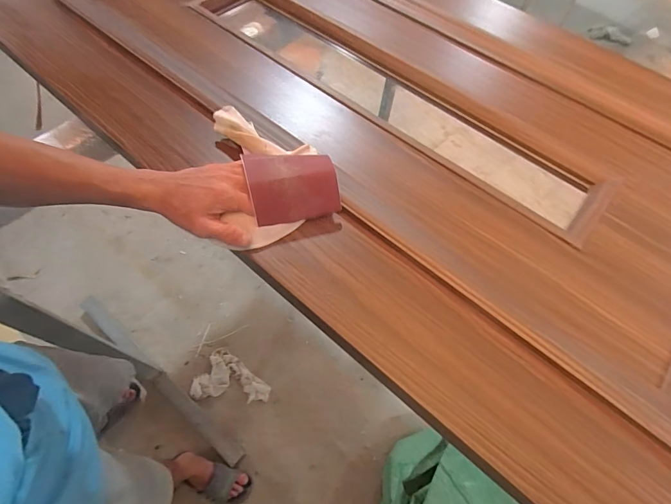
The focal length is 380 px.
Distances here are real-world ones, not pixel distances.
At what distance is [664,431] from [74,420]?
0.703 meters

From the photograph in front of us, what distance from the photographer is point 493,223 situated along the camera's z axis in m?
0.463

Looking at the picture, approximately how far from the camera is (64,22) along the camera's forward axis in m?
0.636

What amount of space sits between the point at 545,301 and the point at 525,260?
0.169 feet

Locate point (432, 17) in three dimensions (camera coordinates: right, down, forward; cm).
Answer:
(16.9, -40.7, 65.5)

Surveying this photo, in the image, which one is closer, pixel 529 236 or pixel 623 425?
pixel 623 425

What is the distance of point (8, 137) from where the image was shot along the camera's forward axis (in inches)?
14.61

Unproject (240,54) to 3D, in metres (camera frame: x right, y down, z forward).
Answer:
(-0.152, -0.317, 0.605)

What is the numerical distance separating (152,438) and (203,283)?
556 mm

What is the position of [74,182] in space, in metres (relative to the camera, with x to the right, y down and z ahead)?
(-0.270, -0.072, 0.391)

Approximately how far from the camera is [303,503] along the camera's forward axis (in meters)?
1.177

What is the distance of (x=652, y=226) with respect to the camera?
47.3 centimetres

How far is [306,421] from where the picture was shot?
1288mm

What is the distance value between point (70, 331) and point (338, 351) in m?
0.824

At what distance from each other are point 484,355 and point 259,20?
2.347 feet

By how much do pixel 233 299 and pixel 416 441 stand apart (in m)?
0.824

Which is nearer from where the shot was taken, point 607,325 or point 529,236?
point 607,325

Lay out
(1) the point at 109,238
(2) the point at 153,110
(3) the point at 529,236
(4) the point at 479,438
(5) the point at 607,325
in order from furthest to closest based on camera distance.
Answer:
(1) the point at 109,238, (2) the point at 153,110, (3) the point at 529,236, (5) the point at 607,325, (4) the point at 479,438

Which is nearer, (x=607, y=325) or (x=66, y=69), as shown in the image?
(x=607, y=325)

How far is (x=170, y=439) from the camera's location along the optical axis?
1.253m

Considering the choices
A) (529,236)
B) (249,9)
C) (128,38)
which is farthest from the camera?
(249,9)

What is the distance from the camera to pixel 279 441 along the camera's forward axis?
1263 mm

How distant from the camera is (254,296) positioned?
4.777 ft
